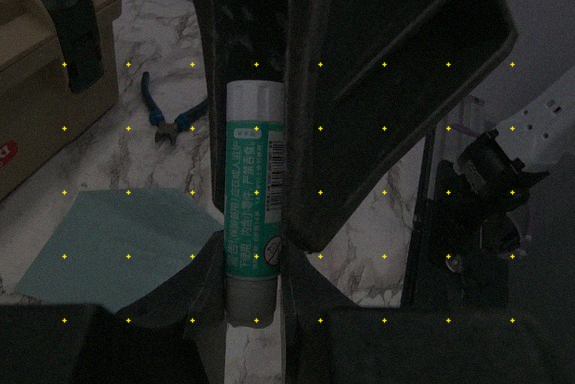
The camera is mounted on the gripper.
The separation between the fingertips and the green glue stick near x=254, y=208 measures 3.9 cm.
